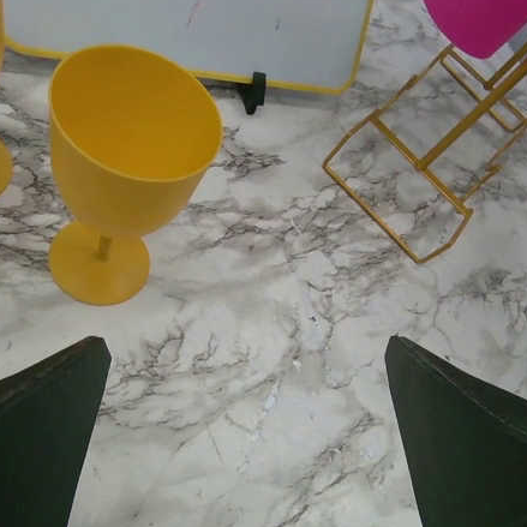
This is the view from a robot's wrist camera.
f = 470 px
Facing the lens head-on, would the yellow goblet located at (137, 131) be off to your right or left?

Right.

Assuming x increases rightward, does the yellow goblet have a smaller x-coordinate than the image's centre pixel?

Yes.

